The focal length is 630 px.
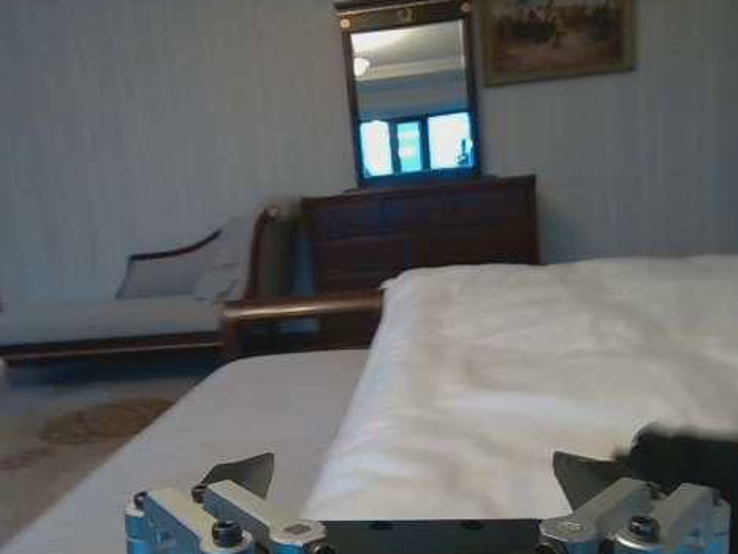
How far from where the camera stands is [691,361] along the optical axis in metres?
0.65

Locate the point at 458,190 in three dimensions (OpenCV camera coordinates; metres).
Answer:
(0.436, -0.416, 3.070)

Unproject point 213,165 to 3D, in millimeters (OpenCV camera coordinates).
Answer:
(-899, -641, 3690)

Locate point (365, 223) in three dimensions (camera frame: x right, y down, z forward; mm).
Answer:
(-17, -260, 3140)

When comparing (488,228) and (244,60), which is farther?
(244,60)

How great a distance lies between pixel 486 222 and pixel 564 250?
2.332ft

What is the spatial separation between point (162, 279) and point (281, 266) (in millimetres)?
810

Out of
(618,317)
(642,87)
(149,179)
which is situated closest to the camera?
(618,317)

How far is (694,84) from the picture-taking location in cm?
335.5

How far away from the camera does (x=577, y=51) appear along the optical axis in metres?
3.39

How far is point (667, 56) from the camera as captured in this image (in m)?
3.35

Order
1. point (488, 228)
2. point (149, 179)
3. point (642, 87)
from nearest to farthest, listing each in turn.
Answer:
point (488, 228) → point (642, 87) → point (149, 179)

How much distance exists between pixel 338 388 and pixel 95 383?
2.44m

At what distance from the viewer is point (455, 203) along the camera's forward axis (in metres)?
3.08

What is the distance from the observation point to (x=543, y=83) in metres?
3.44

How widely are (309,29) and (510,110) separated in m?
1.19

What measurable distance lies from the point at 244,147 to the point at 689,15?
8.170 feet

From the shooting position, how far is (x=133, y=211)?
3776 millimetres

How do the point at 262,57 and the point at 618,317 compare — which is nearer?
the point at 618,317

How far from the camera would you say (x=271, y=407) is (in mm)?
1209

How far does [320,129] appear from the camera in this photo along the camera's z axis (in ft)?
11.79

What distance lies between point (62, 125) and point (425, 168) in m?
2.14

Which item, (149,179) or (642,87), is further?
(149,179)
